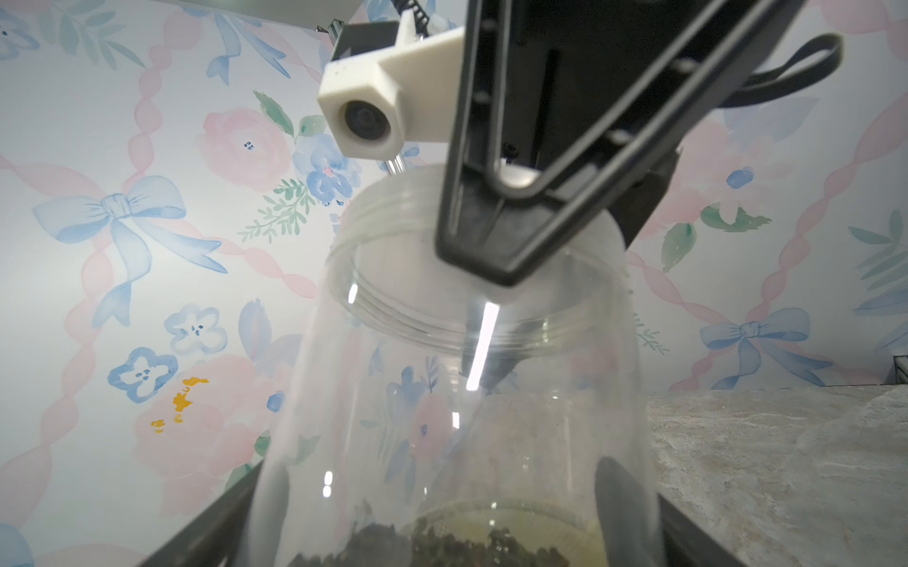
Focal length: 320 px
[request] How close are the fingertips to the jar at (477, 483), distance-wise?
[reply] About 0.026 metres from the jar at (477, 483).
